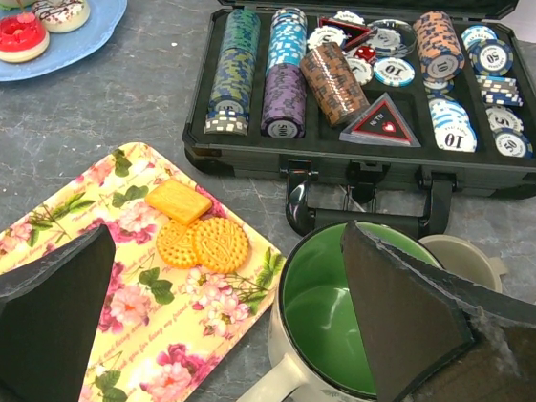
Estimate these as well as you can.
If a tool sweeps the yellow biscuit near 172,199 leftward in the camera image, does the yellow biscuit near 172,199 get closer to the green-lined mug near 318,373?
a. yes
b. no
b. no
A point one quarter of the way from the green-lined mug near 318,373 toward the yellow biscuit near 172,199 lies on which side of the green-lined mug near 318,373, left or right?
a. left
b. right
a. left
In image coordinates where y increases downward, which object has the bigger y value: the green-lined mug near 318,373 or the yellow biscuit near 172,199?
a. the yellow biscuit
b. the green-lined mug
b. the green-lined mug
